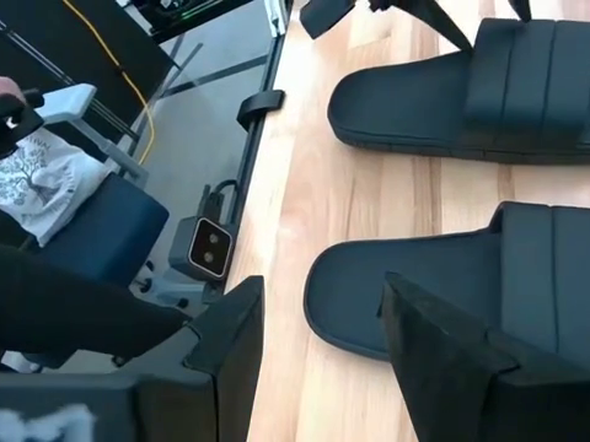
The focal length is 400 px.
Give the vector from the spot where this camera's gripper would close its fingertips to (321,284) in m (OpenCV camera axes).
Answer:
(0.011, 0.026, 0.176)

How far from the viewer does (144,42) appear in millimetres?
2072

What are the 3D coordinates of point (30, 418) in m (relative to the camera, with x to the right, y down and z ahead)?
(-0.024, 0.018, 0.035)

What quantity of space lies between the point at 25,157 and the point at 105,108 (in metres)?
1.11

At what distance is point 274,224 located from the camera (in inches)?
14.40

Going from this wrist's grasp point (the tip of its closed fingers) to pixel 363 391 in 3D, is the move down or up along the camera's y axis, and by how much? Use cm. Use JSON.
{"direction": "down", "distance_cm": 9.2}

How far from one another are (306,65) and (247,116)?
0.290 ft

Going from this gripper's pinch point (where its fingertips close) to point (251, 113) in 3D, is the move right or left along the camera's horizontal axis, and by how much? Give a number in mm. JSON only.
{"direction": "left", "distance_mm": 58}

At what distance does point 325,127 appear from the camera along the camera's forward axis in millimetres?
393

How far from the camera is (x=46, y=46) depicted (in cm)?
169.3

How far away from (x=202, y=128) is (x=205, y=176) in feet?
1.00

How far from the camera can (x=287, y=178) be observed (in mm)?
386

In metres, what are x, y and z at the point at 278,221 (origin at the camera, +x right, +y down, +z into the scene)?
(-0.016, 0.001, 0.365)

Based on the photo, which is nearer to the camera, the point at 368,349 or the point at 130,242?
the point at 368,349

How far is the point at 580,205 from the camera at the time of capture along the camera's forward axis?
0.817 ft

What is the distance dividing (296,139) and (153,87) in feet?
6.52

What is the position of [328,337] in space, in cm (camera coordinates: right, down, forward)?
(2.2, 7.7, 26.3)

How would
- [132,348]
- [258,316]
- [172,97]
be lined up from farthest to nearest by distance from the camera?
1. [172,97]
2. [132,348]
3. [258,316]

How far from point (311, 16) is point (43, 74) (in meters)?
1.87

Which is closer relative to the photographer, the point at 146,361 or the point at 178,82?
the point at 146,361

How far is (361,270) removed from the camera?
0.900ft

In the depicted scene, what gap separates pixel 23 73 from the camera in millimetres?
1620

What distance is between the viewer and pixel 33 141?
907 mm

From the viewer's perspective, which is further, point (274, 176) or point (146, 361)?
point (274, 176)

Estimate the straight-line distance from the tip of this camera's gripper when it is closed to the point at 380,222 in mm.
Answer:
212

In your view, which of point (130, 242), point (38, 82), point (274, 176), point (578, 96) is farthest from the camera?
point (38, 82)

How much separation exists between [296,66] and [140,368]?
45.5cm
